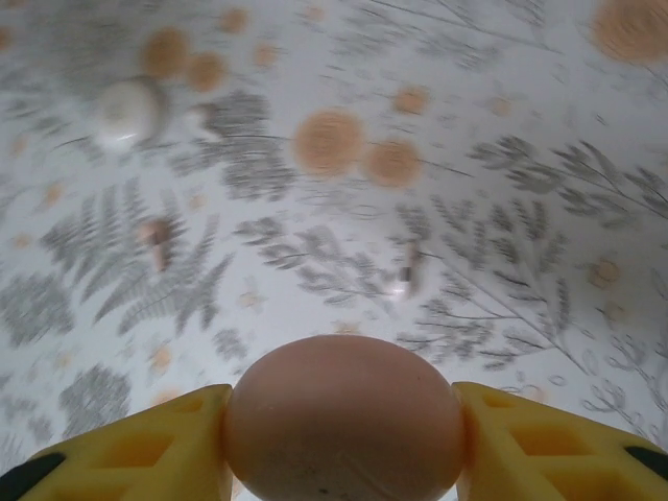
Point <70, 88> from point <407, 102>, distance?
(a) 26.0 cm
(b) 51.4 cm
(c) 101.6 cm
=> a
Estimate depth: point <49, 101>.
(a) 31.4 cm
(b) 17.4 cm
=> a
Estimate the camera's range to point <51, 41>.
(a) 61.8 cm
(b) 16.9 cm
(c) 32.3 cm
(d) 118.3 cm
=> c
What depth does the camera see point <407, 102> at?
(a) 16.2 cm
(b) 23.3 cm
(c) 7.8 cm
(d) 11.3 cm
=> b
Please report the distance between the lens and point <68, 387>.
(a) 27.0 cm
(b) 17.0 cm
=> a
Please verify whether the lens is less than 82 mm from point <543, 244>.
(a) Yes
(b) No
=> b
